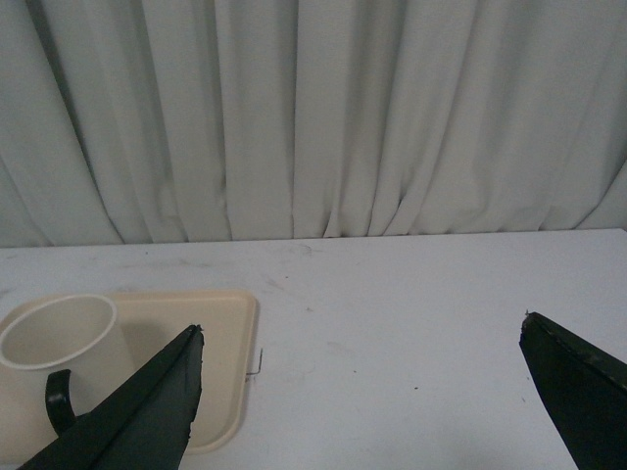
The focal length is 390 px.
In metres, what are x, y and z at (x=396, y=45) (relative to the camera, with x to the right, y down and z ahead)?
(0.101, -0.239, 0.476)

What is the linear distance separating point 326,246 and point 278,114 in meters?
0.222

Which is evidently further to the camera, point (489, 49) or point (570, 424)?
point (489, 49)

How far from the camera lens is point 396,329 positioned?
1.535 ft

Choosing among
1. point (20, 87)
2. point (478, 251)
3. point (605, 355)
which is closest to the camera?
point (605, 355)

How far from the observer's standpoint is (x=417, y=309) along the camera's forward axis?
497 millimetres

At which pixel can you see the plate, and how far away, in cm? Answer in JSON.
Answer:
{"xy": [220, 371], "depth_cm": 41.1}

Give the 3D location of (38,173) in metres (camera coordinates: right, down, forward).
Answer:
(-0.381, -0.091, 0.535)

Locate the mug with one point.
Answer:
(59, 338)

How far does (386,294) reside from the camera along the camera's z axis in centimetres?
52.3

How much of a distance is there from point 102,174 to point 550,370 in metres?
0.593

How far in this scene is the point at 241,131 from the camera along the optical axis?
0.508 meters

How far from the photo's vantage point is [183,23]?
1.439 feet

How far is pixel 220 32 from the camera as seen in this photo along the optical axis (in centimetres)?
43.7

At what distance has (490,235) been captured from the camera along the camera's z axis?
649 millimetres

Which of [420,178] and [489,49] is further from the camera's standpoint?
[420,178]

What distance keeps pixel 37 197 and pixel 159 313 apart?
26.4 centimetres

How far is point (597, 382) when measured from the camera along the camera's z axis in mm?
74

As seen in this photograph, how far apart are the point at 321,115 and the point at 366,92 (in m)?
0.067
